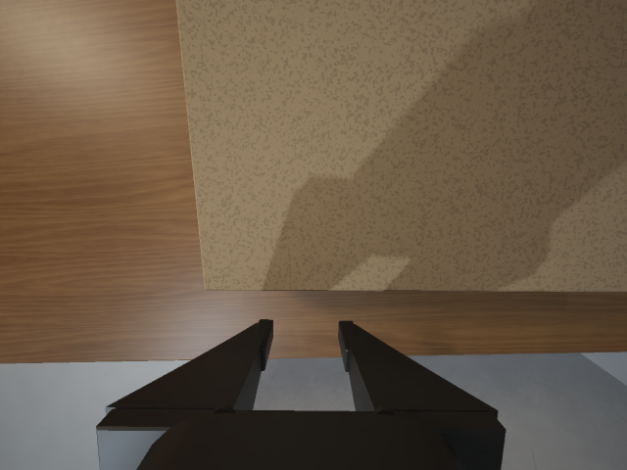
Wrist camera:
What depth would a depth sensor at the camera report for the box @ (409,144)?
Answer: approximately 106 mm
Compute the depth of the surface at (114,244) in camera coordinates.
Answer: approximately 172 mm
Determine the distance from the surface at (350,215) to the surface at (91,234).
Answer: approximately 159 mm
Is the surface at (404,284) more remote from the camera than the surface at (514,356)?
Answer: no
Which is more close to camera, the surface at (350,215) or the surface at (532,320)?
Answer: the surface at (350,215)
What's the camera's distance to the surface at (581,317)?
Answer: approximately 162 mm
